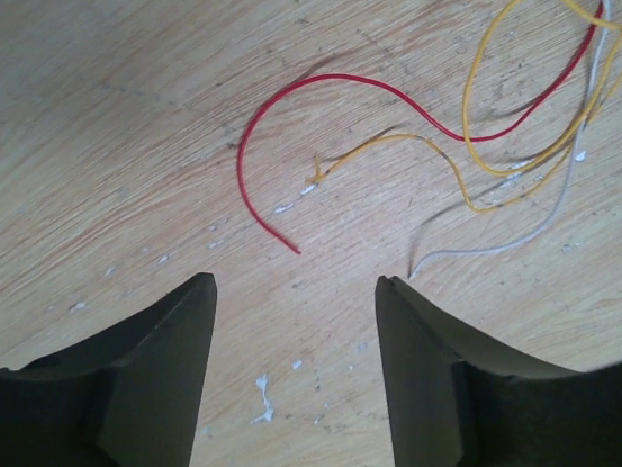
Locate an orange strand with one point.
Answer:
(382, 141)

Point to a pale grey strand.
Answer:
(530,235)

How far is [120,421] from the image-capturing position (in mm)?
68

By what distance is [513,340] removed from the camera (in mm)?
282

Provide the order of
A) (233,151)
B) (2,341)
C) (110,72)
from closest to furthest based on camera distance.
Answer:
(110,72) < (233,151) < (2,341)

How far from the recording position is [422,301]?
0.383ft

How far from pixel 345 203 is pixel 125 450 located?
164 mm

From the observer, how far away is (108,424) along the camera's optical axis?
0.207 ft

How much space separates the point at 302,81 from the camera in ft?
0.614

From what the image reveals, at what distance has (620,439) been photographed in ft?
0.139

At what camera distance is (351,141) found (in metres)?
0.205

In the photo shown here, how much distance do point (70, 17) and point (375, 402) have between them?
26.5 centimetres

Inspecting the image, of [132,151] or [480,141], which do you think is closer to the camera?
[132,151]

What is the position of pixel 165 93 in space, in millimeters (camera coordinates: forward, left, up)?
(182, 61, 58)

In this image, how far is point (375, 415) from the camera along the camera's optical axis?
11.54 inches

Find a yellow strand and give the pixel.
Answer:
(478, 146)

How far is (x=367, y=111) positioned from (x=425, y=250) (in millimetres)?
83

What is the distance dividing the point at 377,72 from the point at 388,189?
5.6 cm

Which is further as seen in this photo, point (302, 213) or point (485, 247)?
point (485, 247)

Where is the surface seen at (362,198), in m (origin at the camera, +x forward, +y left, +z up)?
(0.219, -0.025, 0.017)
